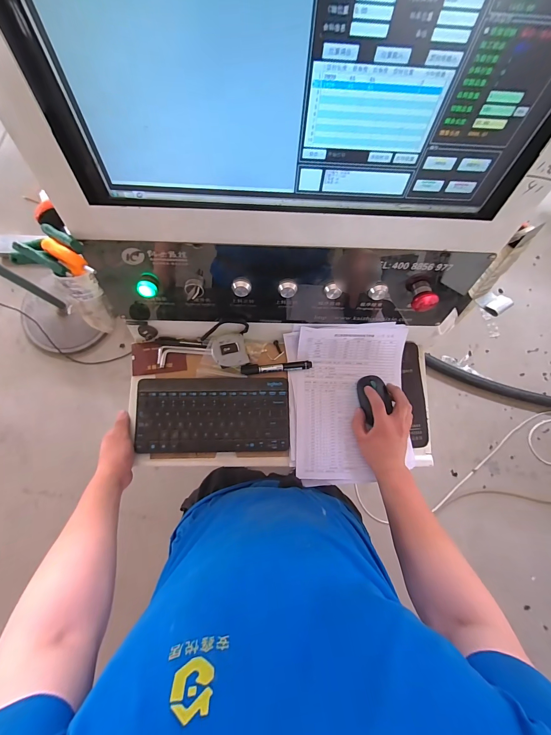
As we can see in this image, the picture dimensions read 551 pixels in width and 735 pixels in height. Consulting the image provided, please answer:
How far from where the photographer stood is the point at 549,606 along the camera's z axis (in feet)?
4.769

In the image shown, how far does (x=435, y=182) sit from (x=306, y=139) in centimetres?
16.7

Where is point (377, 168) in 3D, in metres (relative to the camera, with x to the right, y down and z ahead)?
(0.119, -0.232, 0.347)

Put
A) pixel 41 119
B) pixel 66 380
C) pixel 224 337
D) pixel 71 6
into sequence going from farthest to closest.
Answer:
pixel 66 380
pixel 224 337
pixel 41 119
pixel 71 6

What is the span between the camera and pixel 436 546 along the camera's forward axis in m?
0.438

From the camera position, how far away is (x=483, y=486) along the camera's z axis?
4.837 ft

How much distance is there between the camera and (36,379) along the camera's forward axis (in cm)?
143.2

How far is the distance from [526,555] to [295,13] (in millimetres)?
2119

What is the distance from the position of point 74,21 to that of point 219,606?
0.506 m

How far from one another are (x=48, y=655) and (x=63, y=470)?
4.471 feet

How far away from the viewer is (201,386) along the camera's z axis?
0.568 metres

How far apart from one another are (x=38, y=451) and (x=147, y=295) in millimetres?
1361

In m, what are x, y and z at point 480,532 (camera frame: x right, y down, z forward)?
(1.014, 0.818, 1.476)

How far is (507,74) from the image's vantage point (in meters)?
0.274

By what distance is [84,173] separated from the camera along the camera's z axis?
13.98 inches

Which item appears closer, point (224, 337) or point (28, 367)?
point (224, 337)

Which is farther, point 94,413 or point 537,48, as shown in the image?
point 94,413

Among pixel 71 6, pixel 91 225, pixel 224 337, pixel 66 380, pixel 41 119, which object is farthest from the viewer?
pixel 66 380

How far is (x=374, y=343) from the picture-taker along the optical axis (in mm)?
584

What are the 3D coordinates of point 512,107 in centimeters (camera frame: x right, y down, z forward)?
(23.4, -25.7, 29.5)

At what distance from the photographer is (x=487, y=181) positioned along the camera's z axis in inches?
14.23

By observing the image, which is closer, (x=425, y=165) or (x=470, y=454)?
(x=425, y=165)

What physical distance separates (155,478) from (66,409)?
0.538m
